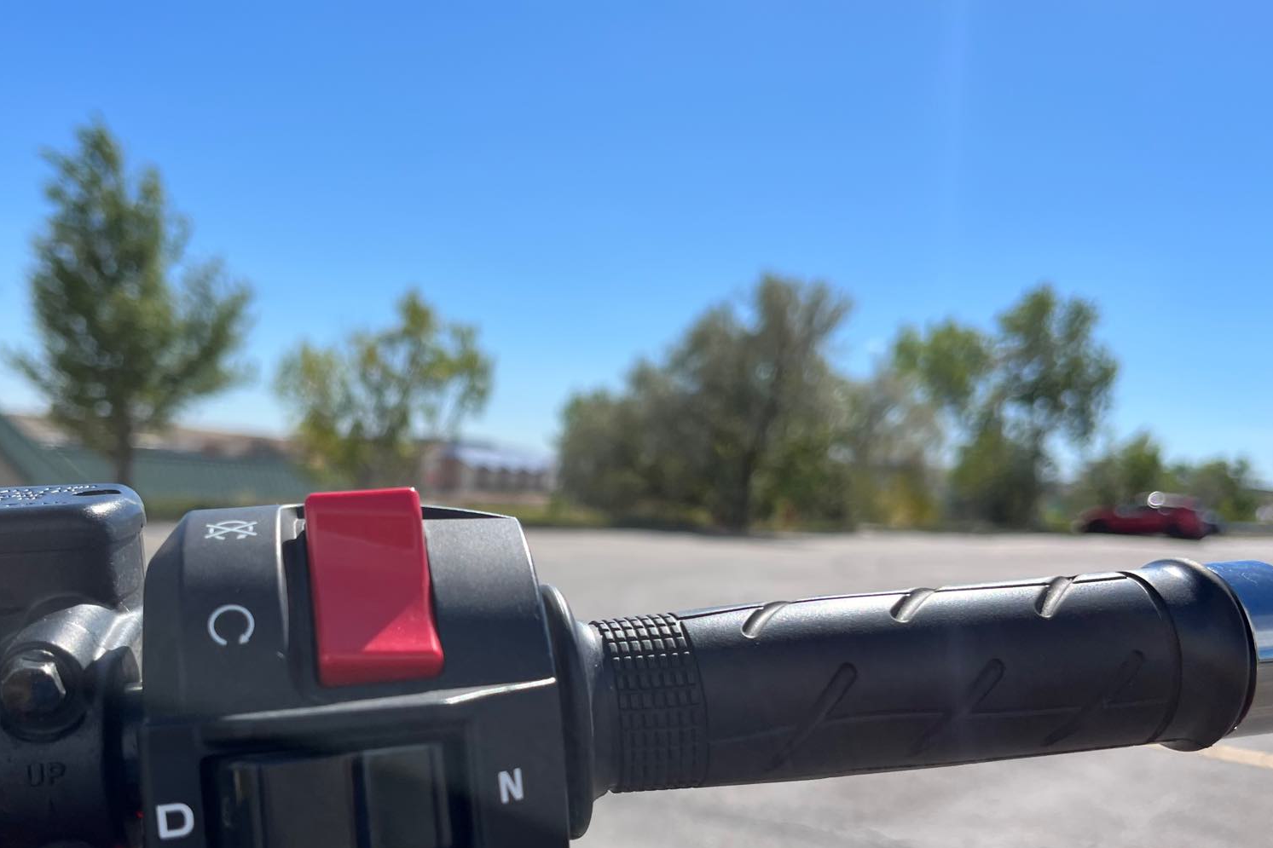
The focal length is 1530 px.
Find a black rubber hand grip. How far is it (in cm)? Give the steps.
Position in the image: (917, 679)
Endpoints: (596, 706), (1251, 647)
Apparent size = sqrt((1251 - 596)^2 + (706 - 647)^2) = 658 px
Actual size: about 12.2 cm
Distance = focal length * actual size / apparent size = 1530 * 12.2 / 658 = 28.4 cm
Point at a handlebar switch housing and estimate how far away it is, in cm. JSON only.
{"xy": [351, 781], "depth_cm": 23.8}
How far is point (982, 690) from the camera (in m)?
0.283
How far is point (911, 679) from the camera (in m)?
0.282
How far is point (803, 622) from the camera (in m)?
0.287
